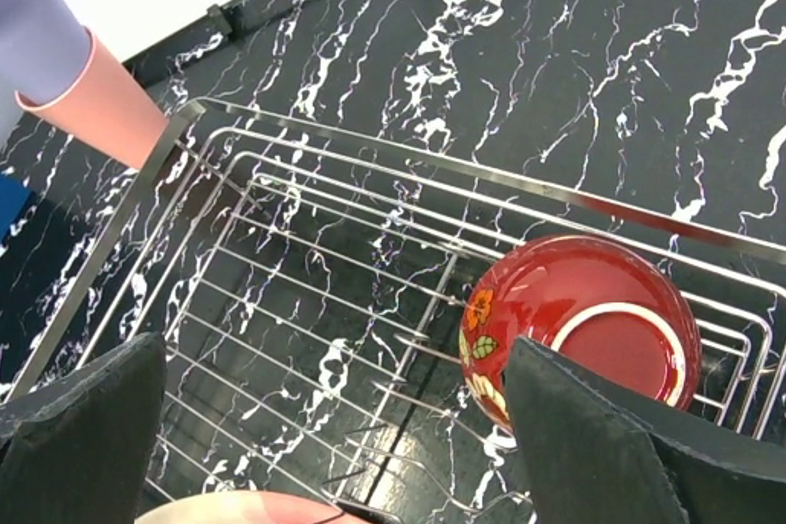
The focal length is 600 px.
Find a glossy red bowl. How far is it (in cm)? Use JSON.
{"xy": [579, 295], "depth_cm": 26.8}
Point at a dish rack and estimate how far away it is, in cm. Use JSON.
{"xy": [304, 272], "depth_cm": 47.6}
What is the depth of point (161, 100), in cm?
62.8
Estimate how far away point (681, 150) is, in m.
0.39
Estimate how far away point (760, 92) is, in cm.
38.2
